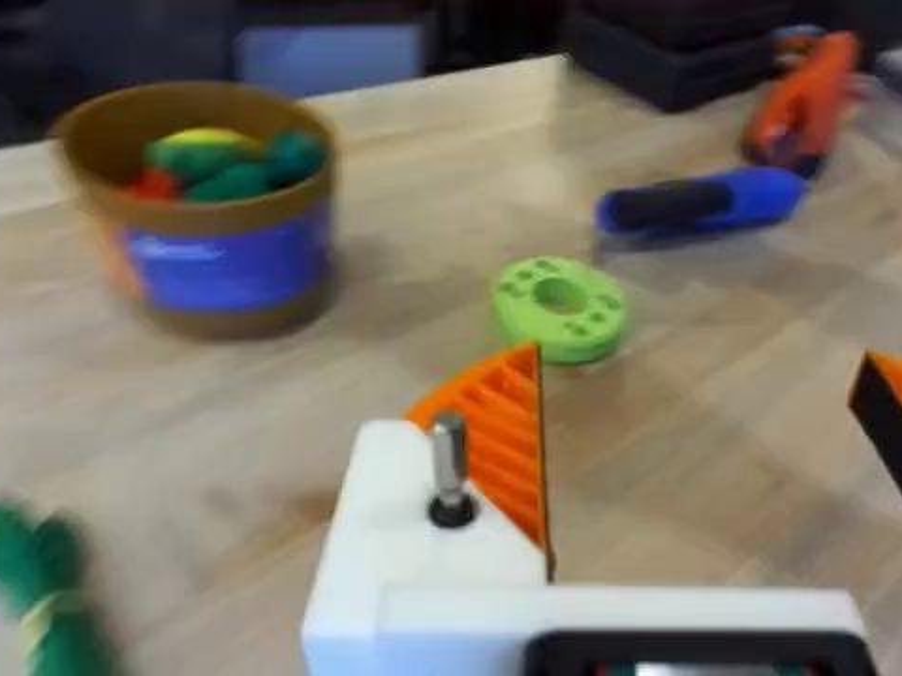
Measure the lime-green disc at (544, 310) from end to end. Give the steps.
Real span ≈ 8.4 cm
Opposite edges: (495, 310), (626, 310)
Span in the image = 626 - 495 = 131 px
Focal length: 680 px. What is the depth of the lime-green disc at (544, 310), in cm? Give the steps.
Depth = focal length * real span / span in the image = 680 * 8.4 / 131 = 43.6 cm
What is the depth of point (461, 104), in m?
0.68
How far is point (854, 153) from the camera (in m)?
0.75
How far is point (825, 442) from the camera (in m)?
0.41
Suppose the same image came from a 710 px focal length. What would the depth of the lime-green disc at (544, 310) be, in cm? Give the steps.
Depth = focal length * real span / span in the image = 710 * 8.4 / 131 = 45.5 cm
